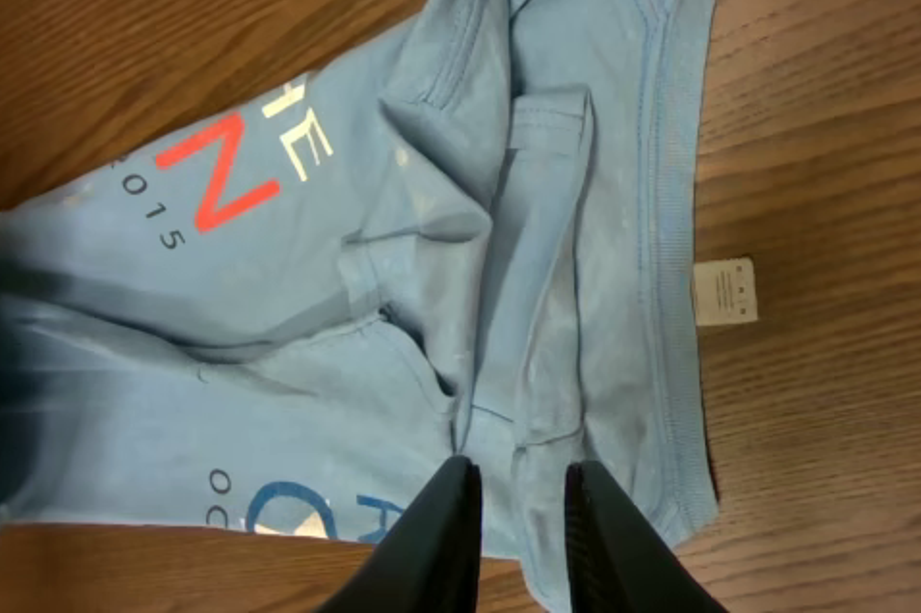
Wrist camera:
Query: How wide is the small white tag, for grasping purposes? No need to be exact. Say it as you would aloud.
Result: one inch
